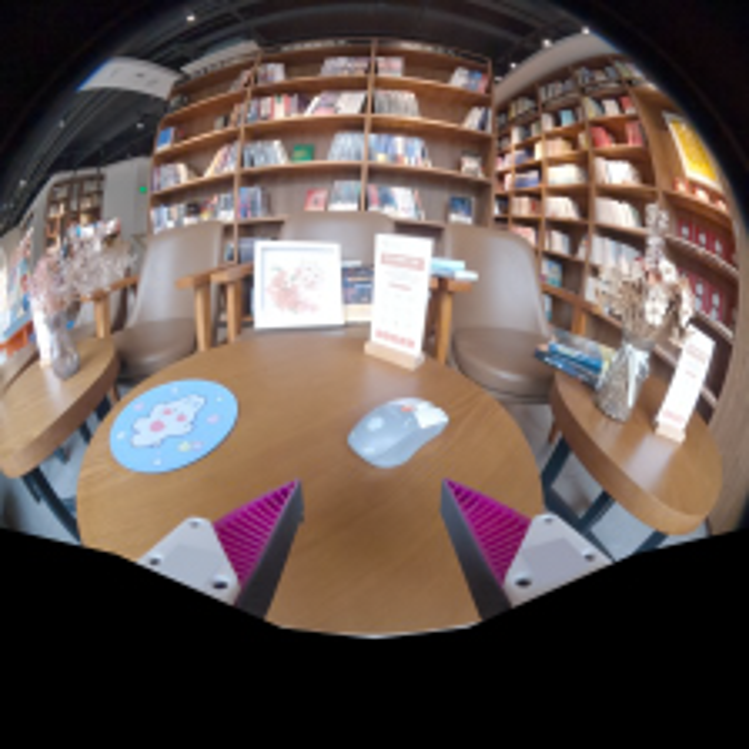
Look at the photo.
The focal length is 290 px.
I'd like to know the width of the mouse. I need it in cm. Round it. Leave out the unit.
6
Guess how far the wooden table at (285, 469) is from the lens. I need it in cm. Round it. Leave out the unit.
28
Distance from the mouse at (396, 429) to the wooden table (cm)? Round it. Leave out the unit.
12
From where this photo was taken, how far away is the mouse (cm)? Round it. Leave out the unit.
30
